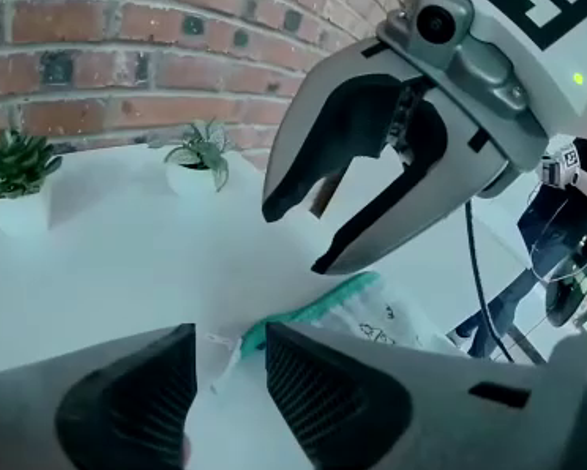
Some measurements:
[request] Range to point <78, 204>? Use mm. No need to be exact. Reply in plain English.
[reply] From the lens, point <78, 204> is about 172 mm away.
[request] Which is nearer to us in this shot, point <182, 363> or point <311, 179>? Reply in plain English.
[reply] Out of point <182, 363> and point <311, 179>, closest to the camera is point <182, 363>.
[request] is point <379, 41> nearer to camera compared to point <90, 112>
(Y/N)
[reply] Y
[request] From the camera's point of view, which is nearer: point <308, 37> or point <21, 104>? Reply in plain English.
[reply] Between point <308, 37> and point <21, 104>, the one closer to the camera is point <21, 104>.
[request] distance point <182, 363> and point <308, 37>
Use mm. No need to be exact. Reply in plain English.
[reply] The straight-line distance between point <182, 363> and point <308, 37> is 536 mm.
